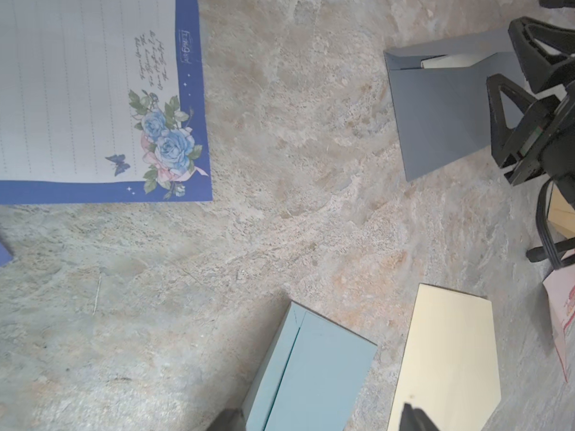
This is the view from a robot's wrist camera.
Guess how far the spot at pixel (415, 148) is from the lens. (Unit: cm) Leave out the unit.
30.1
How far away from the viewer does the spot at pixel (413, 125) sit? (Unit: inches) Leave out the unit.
11.7
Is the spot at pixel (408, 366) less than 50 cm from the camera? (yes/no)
Yes
